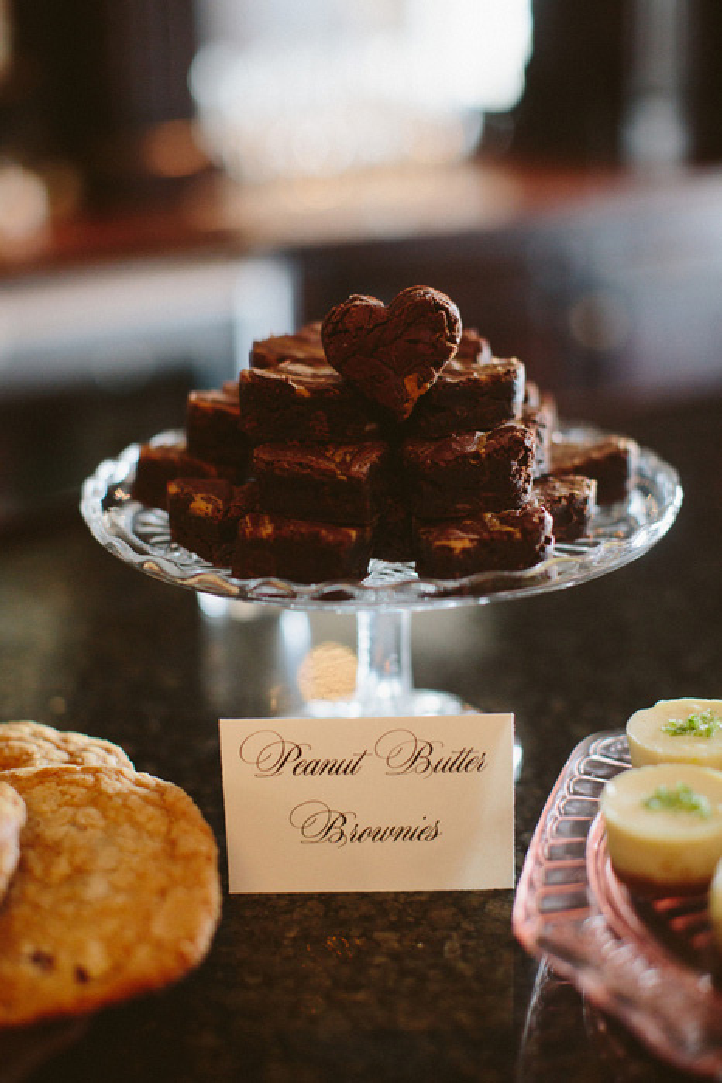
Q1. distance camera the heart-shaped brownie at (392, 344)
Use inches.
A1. 24.0

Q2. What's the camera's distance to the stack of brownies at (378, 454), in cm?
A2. 62.0

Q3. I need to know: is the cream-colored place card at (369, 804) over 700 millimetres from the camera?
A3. No.

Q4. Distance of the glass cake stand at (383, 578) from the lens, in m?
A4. 0.620

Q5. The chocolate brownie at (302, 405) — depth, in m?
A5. 0.623

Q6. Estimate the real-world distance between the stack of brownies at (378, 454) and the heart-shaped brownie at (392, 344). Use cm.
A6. 4.2

